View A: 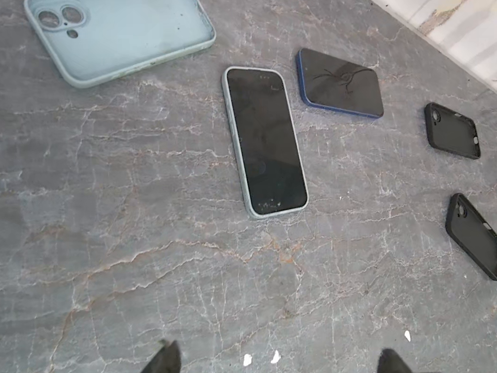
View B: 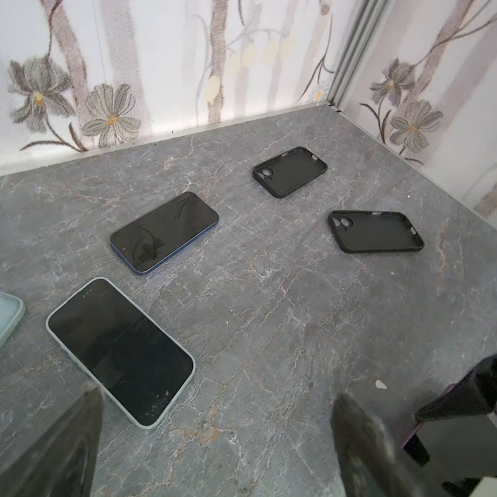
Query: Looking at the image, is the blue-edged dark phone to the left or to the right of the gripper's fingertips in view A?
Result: right
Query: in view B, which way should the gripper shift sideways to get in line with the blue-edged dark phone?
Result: left
